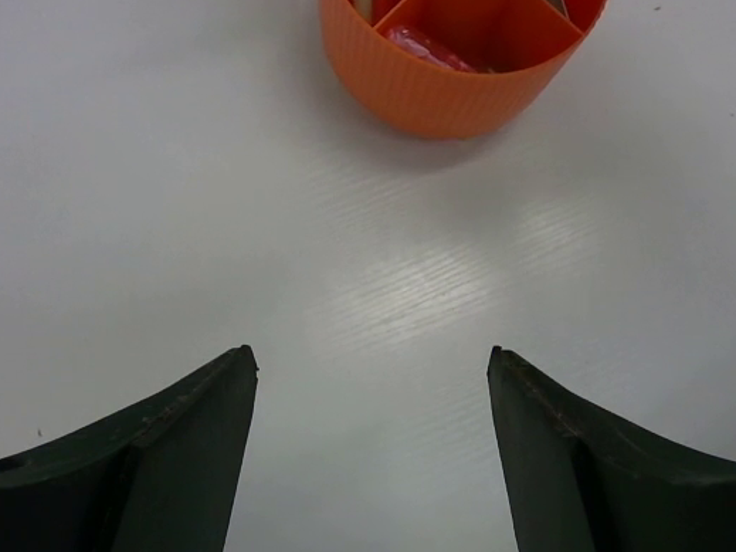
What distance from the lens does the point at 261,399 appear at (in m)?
0.311

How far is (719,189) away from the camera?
364mm

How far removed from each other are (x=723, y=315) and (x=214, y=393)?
349 mm

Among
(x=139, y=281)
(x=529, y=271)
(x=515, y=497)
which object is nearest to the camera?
(x=515, y=497)

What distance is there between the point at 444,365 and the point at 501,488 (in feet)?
0.255

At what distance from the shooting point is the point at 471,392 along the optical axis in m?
0.322

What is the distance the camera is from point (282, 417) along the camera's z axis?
310 millimetres

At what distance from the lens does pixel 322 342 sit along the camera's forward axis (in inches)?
12.61

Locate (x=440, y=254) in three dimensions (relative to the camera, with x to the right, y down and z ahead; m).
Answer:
(0.044, -0.013, 0.337)

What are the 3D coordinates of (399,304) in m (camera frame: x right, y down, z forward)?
(0.019, 0.017, 0.329)

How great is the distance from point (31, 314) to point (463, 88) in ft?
0.853

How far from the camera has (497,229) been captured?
34.4 centimetres

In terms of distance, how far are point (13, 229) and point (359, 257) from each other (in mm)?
193

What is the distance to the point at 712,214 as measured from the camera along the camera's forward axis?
360mm

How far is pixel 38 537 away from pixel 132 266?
278mm

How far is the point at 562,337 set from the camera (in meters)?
0.334

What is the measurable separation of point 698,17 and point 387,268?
295 millimetres

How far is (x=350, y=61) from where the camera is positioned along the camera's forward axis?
294 mm

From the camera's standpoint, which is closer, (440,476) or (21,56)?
(440,476)

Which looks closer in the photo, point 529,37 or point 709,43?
point 529,37

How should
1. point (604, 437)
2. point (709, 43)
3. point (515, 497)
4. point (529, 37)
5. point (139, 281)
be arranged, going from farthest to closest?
1. point (709, 43)
2. point (139, 281)
3. point (529, 37)
4. point (515, 497)
5. point (604, 437)

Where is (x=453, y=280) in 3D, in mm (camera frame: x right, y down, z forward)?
(52, 3, 334)
